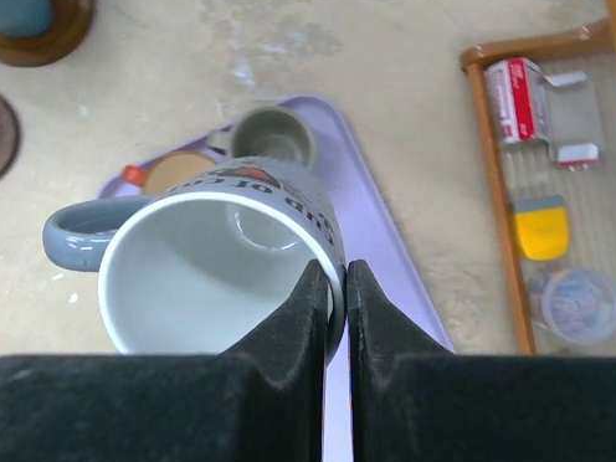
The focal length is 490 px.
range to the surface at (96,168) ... 42 centimetres
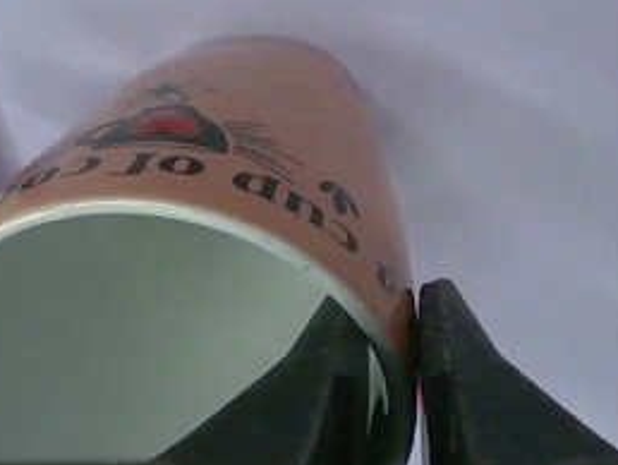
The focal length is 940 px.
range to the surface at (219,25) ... 19 centimetres
